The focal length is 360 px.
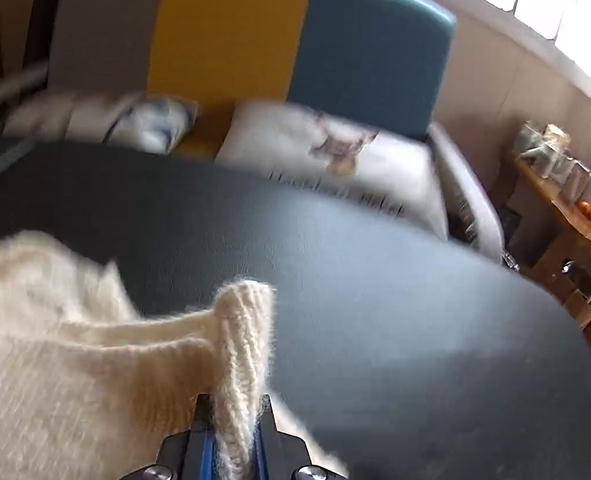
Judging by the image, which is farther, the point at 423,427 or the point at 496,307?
the point at 496,307

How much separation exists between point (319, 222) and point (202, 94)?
665mm

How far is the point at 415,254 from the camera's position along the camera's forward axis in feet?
1.230

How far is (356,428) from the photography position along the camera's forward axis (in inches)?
8.34

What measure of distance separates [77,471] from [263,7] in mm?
932

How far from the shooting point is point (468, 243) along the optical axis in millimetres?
559

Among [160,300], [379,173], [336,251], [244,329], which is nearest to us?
[244,329]

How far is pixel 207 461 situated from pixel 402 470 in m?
0.182

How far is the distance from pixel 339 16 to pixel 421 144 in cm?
36.3

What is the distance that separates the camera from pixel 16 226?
0.260 meters

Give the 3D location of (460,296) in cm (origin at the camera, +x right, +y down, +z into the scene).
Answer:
(17.5, 5.1, 34.7)

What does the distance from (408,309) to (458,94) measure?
101.8cm

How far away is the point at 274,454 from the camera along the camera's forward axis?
3.04 inches

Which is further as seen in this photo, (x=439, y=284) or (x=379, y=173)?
(x=379, y=173)

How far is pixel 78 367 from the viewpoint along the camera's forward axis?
0.470ft

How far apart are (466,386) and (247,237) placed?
0.761 ft

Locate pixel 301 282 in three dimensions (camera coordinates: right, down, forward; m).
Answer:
(0.005, 0.035, 0.295)

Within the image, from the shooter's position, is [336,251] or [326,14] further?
[326,14]

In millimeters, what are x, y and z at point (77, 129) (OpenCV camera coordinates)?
(-434, -253, 628)

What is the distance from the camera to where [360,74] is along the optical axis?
2.671ft

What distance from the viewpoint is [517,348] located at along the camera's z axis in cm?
31.9

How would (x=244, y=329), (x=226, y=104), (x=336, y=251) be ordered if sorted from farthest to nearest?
(x=226, y=104)
(x=336, y=251)
(x=244, y=329)

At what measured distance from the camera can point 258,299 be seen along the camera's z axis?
0.118 metres
